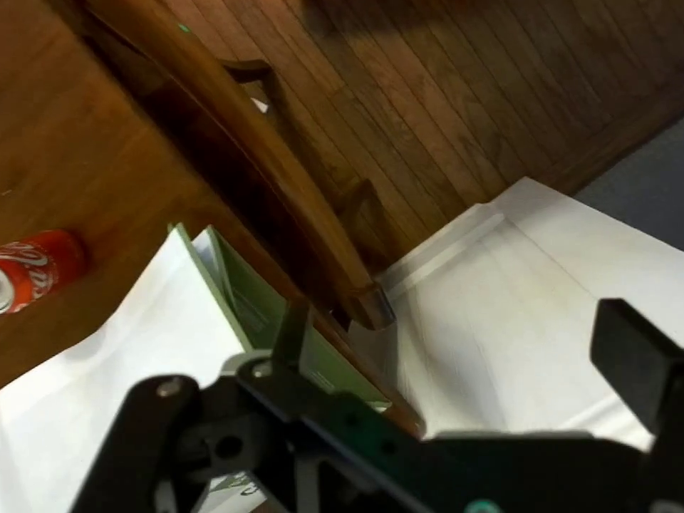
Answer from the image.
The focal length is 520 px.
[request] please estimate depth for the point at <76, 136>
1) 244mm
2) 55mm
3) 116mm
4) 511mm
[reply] 4
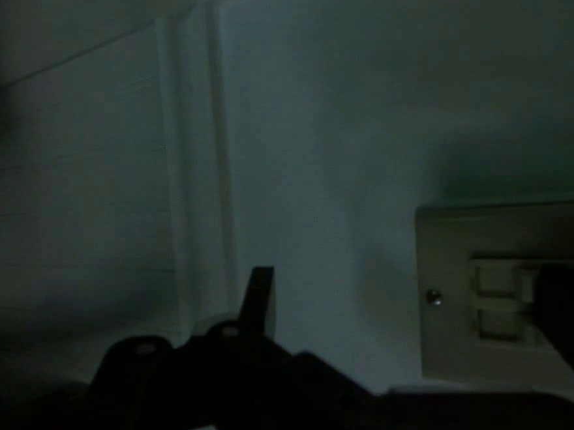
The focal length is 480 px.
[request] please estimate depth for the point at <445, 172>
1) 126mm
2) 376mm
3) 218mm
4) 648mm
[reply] 3
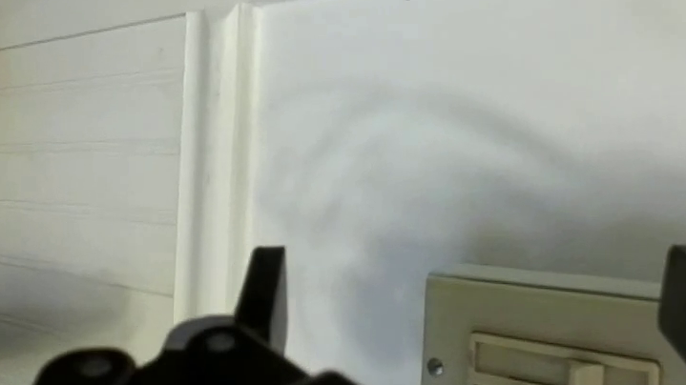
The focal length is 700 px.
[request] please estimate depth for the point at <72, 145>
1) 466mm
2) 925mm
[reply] 1
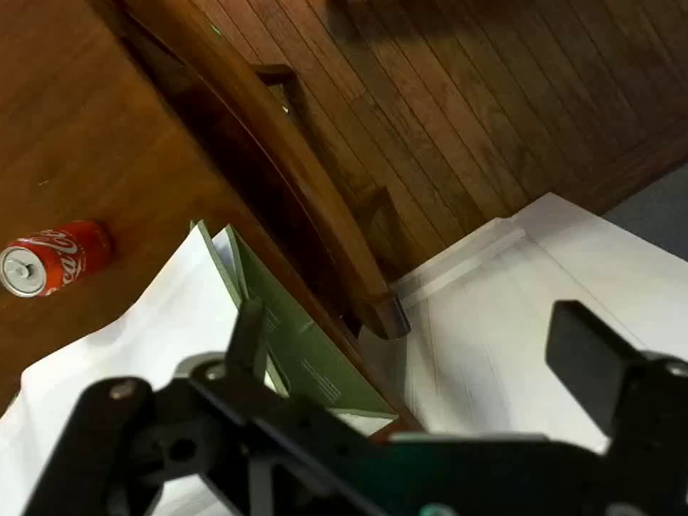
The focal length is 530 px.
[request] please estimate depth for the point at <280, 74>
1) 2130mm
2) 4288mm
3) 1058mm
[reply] 3
